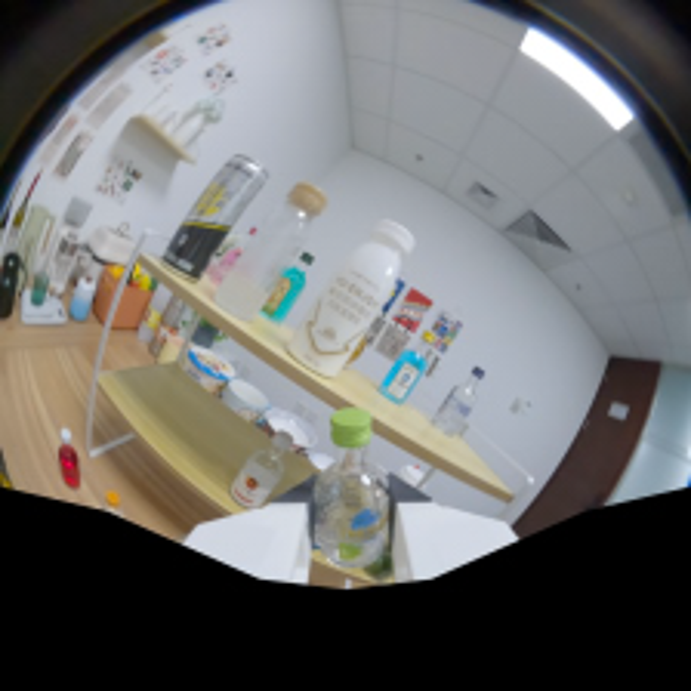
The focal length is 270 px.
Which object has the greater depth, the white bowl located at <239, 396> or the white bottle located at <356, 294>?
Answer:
The white bowl
